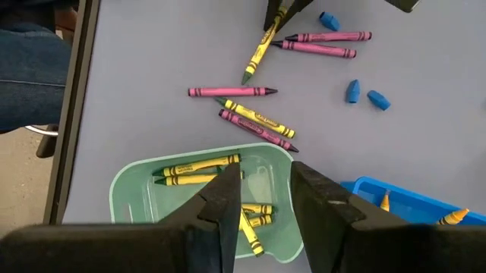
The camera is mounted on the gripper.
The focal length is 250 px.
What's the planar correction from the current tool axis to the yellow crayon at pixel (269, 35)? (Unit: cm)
right: 1.7, up: 6.2
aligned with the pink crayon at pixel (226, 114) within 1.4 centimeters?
no
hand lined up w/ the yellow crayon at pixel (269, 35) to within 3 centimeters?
no
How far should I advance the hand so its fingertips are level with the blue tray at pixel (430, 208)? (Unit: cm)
9.4
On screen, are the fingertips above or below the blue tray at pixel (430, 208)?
above
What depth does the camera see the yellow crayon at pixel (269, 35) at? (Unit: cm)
25.7
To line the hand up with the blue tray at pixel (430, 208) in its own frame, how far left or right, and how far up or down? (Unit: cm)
right: 16.4, down: 8.8
